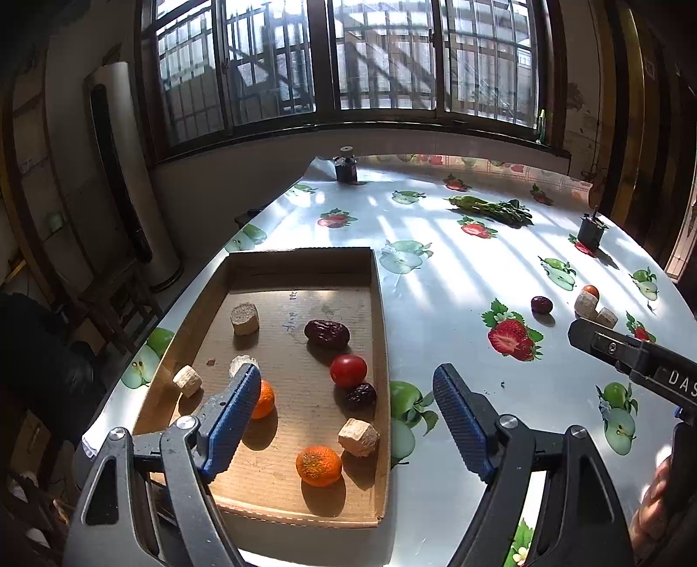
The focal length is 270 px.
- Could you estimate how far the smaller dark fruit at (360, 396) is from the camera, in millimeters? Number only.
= 207
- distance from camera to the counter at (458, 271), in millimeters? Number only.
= 353
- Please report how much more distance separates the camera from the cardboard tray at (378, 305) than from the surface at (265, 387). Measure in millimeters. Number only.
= 67
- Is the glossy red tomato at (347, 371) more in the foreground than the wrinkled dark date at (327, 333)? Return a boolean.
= true
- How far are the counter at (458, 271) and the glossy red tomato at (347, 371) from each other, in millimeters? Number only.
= 228
